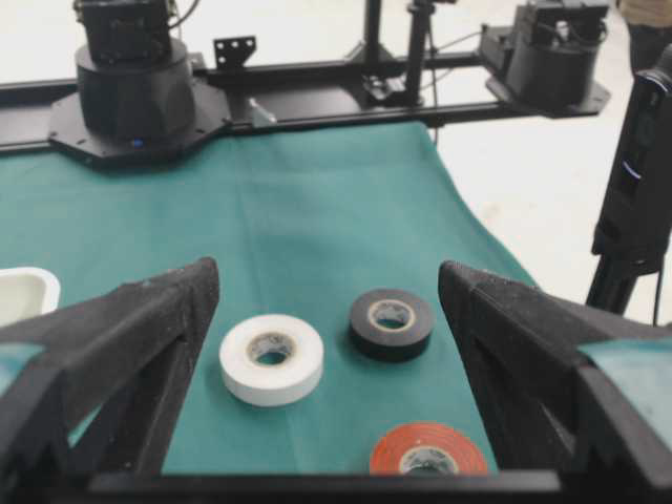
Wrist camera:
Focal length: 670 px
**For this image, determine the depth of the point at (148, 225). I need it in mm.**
651mm

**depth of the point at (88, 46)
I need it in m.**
0.708m

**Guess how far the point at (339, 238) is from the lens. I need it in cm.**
64.3cm

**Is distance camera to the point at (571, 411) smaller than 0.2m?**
Yes

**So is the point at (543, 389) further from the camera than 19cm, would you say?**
No

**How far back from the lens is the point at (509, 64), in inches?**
36.3in

